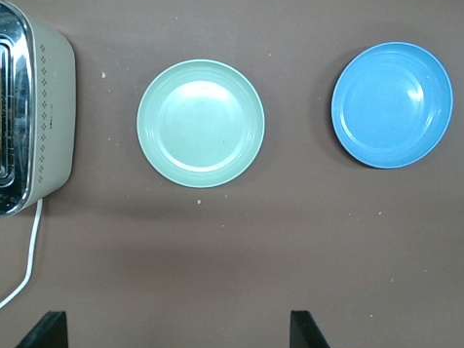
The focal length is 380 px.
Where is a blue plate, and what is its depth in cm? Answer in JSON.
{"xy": [392, 104], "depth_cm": 61.2}
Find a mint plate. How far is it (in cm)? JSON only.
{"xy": [202, 123], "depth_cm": 60.9}
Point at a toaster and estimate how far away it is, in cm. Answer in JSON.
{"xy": [50, 113], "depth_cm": 48.2}
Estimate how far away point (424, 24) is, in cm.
60.4
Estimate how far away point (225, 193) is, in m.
0.637
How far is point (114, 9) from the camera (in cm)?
58.2
